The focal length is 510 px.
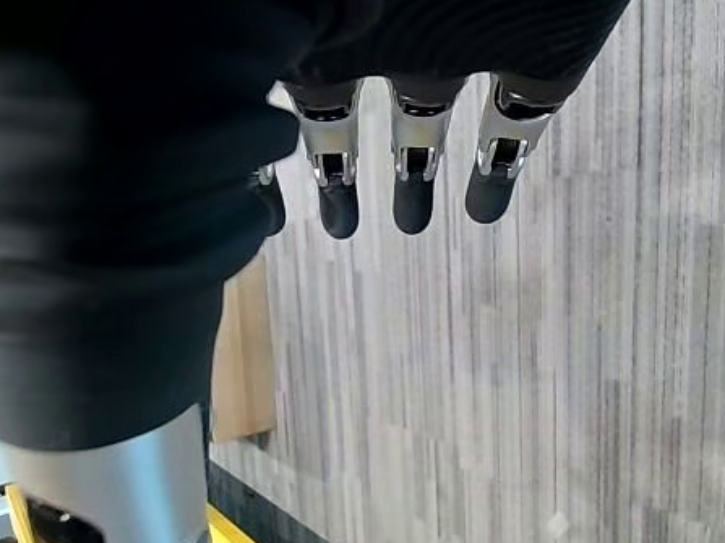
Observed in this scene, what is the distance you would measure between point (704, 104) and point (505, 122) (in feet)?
1.386

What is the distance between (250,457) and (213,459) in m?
0.172

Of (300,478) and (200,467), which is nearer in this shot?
(200,467)

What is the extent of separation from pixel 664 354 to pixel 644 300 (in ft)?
0.187

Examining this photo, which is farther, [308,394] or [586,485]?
[308,394]

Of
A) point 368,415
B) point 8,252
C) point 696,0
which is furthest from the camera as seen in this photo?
point 368,415

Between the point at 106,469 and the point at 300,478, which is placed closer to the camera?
the point at 106,469

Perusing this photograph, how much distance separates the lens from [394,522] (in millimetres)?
817

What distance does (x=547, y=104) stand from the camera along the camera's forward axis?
0.121 metres

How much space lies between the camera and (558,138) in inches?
21.42

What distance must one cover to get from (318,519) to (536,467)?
510mm

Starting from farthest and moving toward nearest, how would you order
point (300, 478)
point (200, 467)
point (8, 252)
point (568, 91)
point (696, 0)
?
point (300, 478)
point (696, 0)
point (568, 91)
point (200, 467)
point (8, 252)

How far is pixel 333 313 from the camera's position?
850 millimetres

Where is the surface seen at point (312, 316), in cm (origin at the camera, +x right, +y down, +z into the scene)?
(-8.7, 8.0, 89.0)

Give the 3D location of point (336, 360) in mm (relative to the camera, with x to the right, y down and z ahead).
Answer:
(-44, 151, 859)

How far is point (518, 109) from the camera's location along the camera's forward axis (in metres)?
0.126

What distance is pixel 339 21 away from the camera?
0.062 meters

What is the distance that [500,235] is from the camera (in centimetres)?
61.1

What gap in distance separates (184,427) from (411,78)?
0.081 m

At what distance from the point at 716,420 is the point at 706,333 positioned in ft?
0.287

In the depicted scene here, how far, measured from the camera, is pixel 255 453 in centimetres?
108.6

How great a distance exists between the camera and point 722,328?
46.0 centimetres

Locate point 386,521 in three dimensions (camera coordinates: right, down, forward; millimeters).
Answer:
(40, 416, 830)
